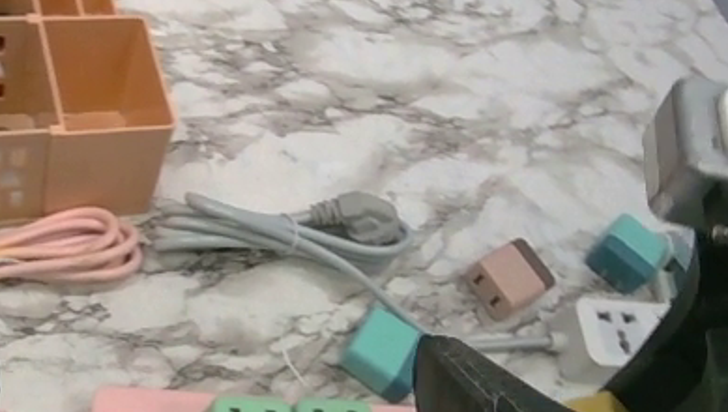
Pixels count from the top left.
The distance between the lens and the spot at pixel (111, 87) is 0.513 m.
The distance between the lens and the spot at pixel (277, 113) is 0.594 m.
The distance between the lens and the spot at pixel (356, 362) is 0.485 m.
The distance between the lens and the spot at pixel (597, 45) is 0.785 m.
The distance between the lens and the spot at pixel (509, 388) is 0.115 m.
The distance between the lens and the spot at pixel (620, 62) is 0.783 m.
